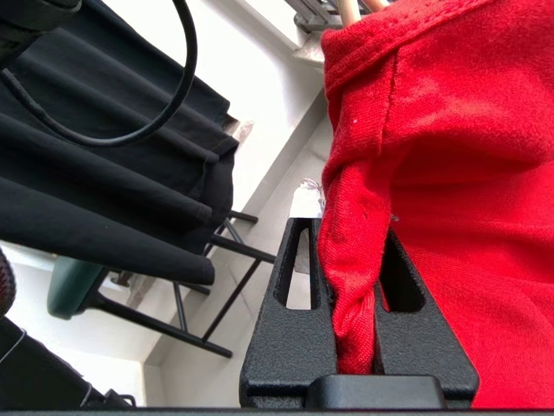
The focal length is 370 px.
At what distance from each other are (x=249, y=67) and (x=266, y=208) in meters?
0.56

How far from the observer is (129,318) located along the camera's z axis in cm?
121.4

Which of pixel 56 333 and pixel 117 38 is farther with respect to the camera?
pixel 56 333

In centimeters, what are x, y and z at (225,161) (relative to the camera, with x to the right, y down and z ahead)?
(-10.2, -9.4, 76.8)

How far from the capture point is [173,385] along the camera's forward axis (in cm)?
162.2

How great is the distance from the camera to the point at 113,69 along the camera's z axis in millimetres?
689

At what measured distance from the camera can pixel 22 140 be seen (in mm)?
541

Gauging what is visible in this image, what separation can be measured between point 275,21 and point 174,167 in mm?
860

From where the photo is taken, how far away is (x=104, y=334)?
1543 mm

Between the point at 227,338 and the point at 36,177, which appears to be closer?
the point at 36,177

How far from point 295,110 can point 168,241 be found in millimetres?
1022

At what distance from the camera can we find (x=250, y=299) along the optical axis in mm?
1442

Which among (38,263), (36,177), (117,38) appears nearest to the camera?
(36,177)

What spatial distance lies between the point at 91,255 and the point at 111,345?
121.9 cm

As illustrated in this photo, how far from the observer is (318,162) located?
4.807 ft

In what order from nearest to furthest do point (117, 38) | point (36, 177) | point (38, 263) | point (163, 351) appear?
point (36, 177) < point (117, 38) < point (38, 263) < point (163, 351)

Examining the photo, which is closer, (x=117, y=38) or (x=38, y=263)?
(x=117, y=38)

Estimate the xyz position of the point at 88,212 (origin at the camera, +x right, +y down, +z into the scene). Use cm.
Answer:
(-26.5, 0.6, 54.6)

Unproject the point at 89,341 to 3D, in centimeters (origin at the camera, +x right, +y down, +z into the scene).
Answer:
(-73.4, 52.4, 152.4)

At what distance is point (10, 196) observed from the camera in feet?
1.62

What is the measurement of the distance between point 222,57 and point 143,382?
136.3cm

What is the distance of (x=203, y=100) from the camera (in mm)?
849

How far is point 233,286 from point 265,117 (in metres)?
0.69
